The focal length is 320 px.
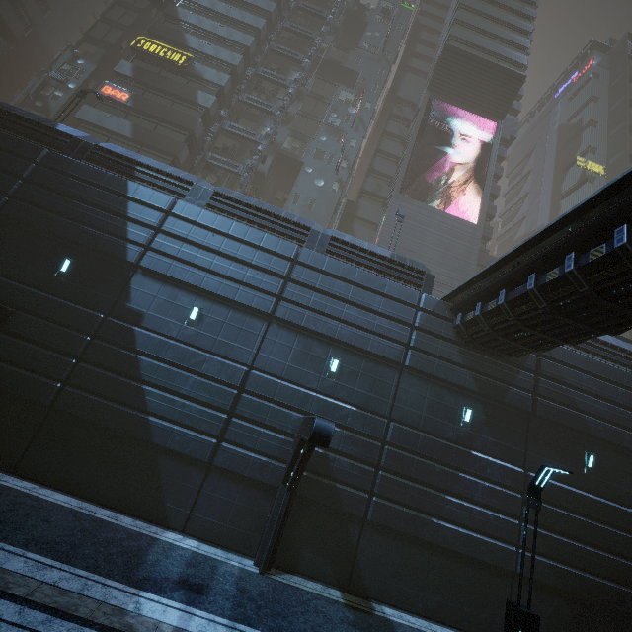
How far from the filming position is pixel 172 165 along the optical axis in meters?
26.7

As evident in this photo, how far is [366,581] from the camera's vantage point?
11.1 meters

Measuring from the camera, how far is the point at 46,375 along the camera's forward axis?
11453mm

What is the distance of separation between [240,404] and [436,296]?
69.0 ft

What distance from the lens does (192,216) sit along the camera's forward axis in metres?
14.1

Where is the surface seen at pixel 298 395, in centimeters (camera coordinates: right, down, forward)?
(-68, 313, 1246)

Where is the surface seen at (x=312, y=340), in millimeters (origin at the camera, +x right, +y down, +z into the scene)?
(-147, 1028, 13430)

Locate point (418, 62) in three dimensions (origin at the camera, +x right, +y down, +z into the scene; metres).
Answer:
(13.21, -32.74, 40.84)

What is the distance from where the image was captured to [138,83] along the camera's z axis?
2819 cm

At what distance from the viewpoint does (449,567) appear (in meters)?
11.6

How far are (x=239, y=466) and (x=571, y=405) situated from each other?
14400 mm

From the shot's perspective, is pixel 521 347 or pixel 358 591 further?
pixel 521 347

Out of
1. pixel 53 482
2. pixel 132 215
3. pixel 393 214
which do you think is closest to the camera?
pixel 53 482

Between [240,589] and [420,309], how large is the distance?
11.9 metres

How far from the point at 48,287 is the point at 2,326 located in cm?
199

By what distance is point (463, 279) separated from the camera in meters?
28.4

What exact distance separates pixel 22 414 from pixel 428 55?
54549 mm

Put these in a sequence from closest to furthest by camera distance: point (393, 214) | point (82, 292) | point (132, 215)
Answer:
1. point (82, 292)
2. point (132, 215)
3. point (393, 214)

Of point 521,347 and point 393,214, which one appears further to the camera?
point 393,214

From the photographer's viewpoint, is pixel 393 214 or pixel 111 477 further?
pixel 393 214

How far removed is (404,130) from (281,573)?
4170 centimetres

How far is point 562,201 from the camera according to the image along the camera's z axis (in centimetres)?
5044

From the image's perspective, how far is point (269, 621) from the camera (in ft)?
25.7
